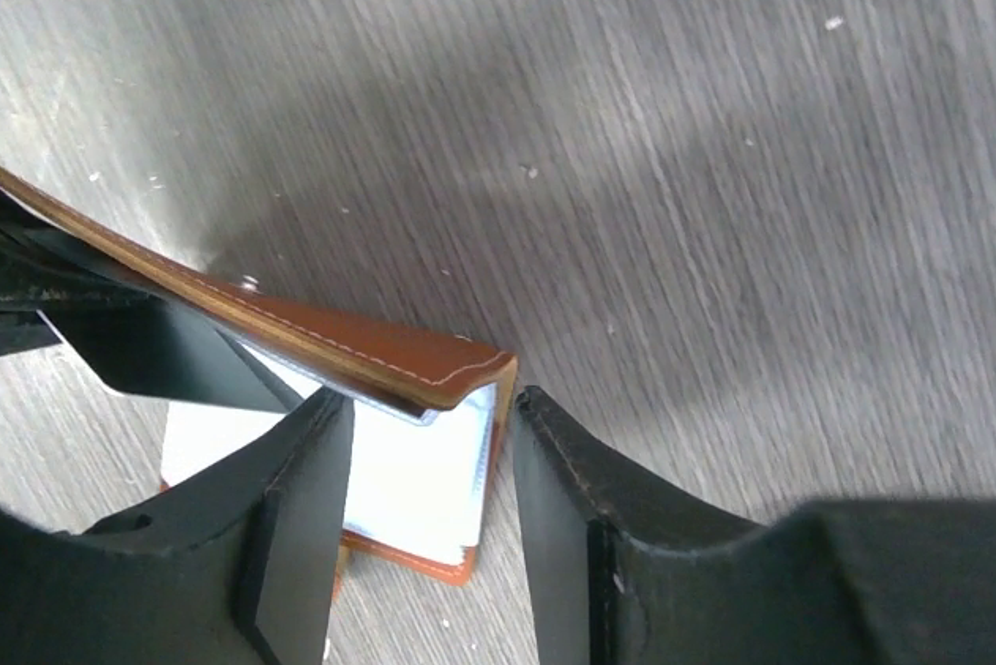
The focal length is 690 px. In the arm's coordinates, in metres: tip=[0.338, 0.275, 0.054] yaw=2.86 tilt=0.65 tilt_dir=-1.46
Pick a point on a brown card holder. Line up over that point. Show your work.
Brown card holder: at (409, 367)
Where the gripper would land: (461, 356)
Offset right in the image: about 0.000 m
Offset up in the image: about 0.010 m
Image right, in the arm's axes = (cos(yaw), sin(yaw)) = (cos(2.86), sin(2.86)) = (-0.961, 0.278)
Image up, in the arm's axes = (-sin(yaw), cos(yaw)) = (-0.278, -0.961)
Move = offset right * image right + offset up * image up = 0.000 * (-0.961, 0.278) + 0.010 * (-0.278, -0.961) = (-0.003, -0.010) m
New position = tip + move = (0.338, 0.275) + (-0.003, -0.010) = (0.335, 0.265) m
Distance to move = sqrt((-0.003)^2 + (-0.010)^2) = 0.010 m
Already lined up (within 0.02 m)? 0.010 < 0.02, so yes
